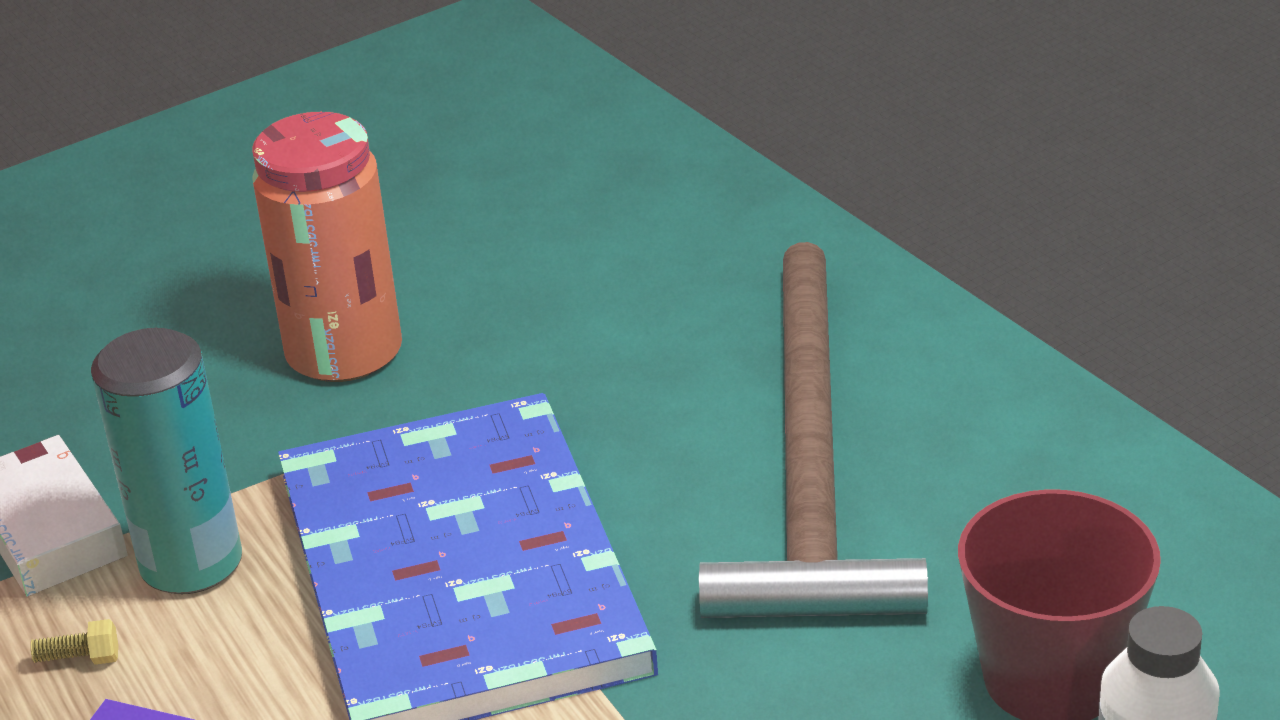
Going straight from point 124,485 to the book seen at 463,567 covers 0.17m.
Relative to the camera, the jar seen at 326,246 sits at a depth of 1.31m.
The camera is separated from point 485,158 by 1.55m.
